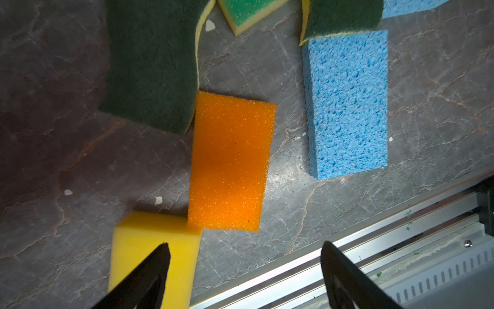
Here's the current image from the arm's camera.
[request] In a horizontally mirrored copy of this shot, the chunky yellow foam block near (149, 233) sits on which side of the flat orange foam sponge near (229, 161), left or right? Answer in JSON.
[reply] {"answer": "right"}
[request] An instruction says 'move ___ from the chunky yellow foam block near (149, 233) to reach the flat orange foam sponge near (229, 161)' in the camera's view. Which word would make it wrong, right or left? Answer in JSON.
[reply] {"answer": "left"}
